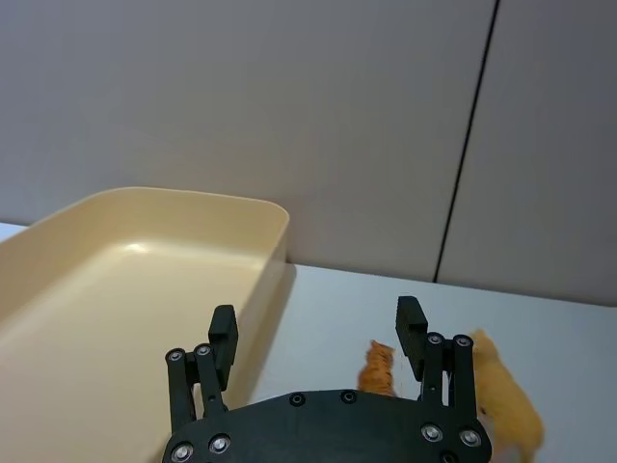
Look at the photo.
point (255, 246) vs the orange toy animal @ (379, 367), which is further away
point (255, 246)
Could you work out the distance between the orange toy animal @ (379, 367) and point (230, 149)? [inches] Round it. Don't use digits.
eleven inches
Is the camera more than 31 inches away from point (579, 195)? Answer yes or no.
no
